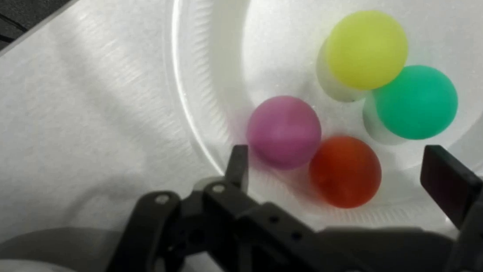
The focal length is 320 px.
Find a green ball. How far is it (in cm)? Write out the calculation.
Location: (417, 102)
Opposite edges: (386, 127), (449, 79)
Span in pixels = sqrt((449 - 386)^2 + (127 - 79)^2) = 79 px
Real span: about 3.9 cm
Distance = focal length * real span / span in pixels = 320 * 3.9 / 79 = 15.8 cm
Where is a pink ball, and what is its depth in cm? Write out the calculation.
Location: (283, 132)
Opposite edges: (252, 113), (316, 151)
Span in pixels = sqrt((316 - 252)^2 + (151 - 113)^2) = 74 px
Real span: about 3.8 cm
Distance = focal length * real span / span in pixels = 320 * 3.8 / 74 = 16.4 cm
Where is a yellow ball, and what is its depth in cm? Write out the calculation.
Location: (367, 49)
Opposite edges: (329, 68), (404, 31)
Span in pixels = sqrt((404 - 329)^2 + (68 - 31)^2) = 84 px
Real span: about 3.9 cm
Distance = focal length * real span / span in pixels = 320 * 3.9 / 84 = 14.9 cm
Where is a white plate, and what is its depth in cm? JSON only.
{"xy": [292, 38], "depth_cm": 18.1}
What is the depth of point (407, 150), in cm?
20.5
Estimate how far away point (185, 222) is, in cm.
11.0
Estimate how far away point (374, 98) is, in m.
0.178
